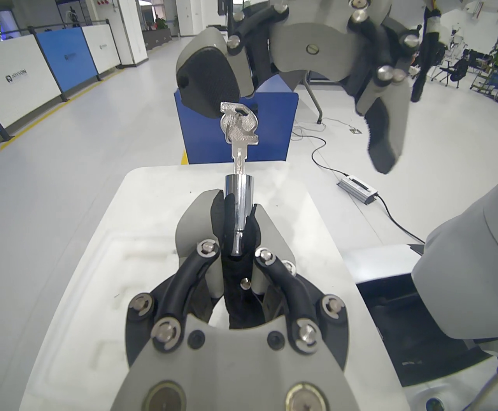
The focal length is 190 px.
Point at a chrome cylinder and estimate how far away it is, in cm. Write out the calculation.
Pixel: (237, 184)
Edge pixels: (237, 255), (239, 174)
Size in pixels = √((239 - 237)² + (255 - 174)²) = 81 px
True size ≈ 5.0 cm
Distance = focal length · true size / size in pixels = 190 · 5.0 / 81 = 11.7 cm
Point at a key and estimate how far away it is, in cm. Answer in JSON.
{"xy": [239, 127], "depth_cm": 12.6}
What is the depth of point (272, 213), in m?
0.515
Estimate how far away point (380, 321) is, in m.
0.625
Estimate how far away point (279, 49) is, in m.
0.123
